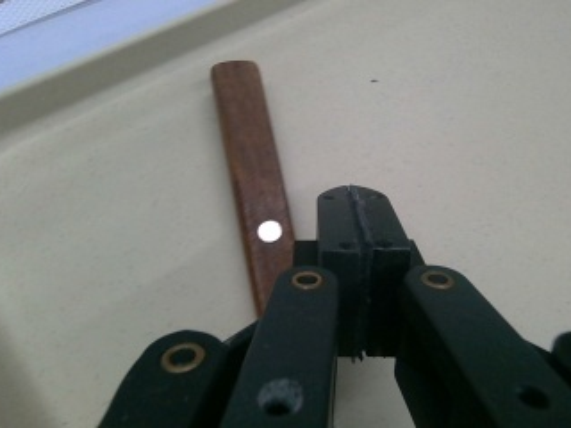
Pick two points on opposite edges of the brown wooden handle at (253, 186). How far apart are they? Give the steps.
Physical span ≈ 1.5 cm
Opposite edges: (232, 190), (281, 181)
Apparent span = √((281 - 232)² + (190 - 181)²) = 50 px
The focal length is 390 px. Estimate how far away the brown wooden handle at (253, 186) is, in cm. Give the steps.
Depth = focal length · physical span / apparent span = 390 · 1.5 / 50 = 11.7 cm
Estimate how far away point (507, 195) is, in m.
0.14
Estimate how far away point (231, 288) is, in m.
0.11
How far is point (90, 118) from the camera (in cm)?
12.3
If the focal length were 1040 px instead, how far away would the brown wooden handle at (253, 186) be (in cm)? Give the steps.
Depth = focal length · physical span / apparent span = 1040 · 1.5 / 50 = 31.2 cm
